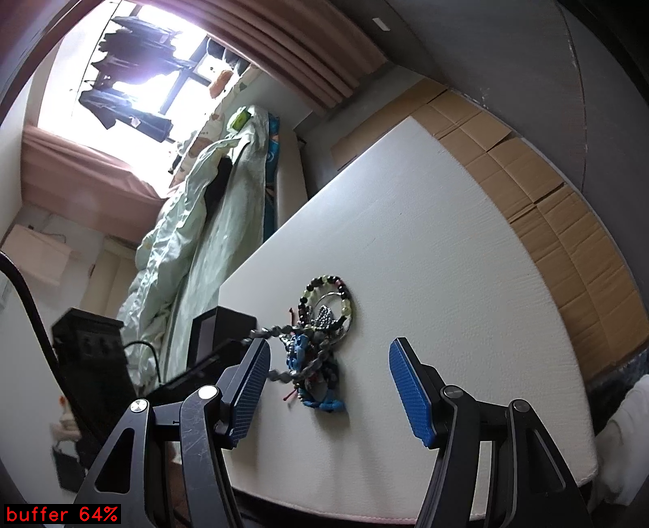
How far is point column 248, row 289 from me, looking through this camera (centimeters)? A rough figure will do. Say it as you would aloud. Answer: thirty-seven centimetres
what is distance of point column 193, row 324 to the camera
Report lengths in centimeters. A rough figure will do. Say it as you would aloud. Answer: thirty-four centimetres
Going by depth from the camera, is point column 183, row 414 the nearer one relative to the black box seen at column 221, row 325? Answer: yes
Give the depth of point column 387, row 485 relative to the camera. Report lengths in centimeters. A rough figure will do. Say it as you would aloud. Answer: thirteen centimetres
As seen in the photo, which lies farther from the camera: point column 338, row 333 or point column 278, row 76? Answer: point column 278, row 76
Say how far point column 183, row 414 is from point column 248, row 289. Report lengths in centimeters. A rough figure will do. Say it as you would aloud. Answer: thirty-two centimetres
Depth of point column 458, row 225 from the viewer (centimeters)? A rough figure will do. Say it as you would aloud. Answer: sixteen centimetres
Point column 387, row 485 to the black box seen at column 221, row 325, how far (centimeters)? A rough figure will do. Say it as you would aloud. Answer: twenty-five centimetres
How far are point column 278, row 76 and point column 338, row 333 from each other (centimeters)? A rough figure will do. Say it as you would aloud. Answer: one hundred fifty centimetres
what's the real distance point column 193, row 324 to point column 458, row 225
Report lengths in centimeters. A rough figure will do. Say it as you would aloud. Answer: thirty-seven centimetres
